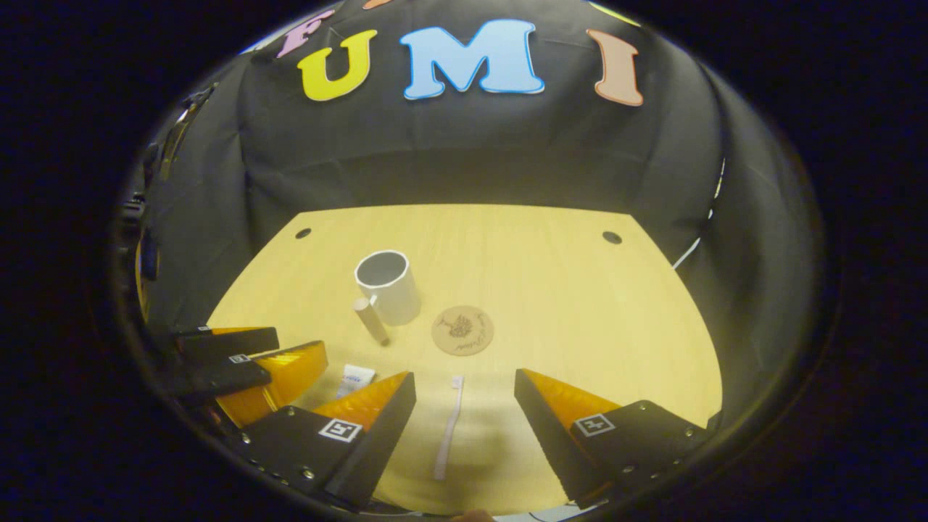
The round coaster seen at (462, 327) has a width of 0.083 m.
In the comparison between the round coaster seen at (462, 327) and the toothbrush seen at (459, 378), the closer to the camera is the toothbrush.
